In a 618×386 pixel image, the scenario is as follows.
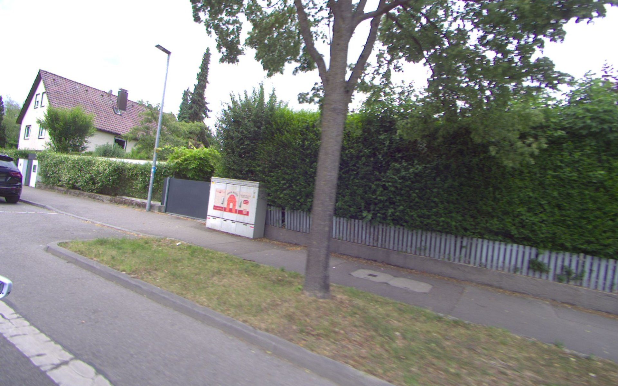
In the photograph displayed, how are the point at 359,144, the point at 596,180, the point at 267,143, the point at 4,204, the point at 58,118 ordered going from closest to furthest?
the point at 596,180 < the point at 359,144 < the point at 267,143 < the point at 4,204 < the point at 58,118

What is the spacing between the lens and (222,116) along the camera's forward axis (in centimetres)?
992

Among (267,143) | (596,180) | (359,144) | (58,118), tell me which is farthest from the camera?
(58,118)

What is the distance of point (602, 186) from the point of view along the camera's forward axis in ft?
19.0

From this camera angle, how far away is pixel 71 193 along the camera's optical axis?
15186mm

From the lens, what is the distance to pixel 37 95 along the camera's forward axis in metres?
30.2

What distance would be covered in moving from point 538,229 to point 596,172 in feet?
4.43

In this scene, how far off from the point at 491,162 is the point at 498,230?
1.37 m

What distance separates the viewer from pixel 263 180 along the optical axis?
31.1 ft

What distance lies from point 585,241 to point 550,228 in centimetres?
56

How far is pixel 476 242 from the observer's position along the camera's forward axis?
6889mm

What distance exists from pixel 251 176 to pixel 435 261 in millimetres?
5562

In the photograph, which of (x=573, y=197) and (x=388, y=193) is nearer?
(x=573, y=197)

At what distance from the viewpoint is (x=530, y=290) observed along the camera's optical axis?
6.33m

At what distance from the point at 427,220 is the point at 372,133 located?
8.26 feet

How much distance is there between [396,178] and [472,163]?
5.39ft

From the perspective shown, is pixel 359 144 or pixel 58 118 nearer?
pixel 359 144

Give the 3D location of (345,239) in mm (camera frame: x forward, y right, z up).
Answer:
(8468, 937, -963)

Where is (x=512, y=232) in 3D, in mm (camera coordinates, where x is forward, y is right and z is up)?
(6560, 4167, -605)

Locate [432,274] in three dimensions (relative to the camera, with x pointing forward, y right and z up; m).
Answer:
(7.27, 2.78, -1.60)

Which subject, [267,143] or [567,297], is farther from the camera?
[267,143]

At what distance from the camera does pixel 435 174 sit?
7.17 m

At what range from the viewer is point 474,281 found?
683 cm
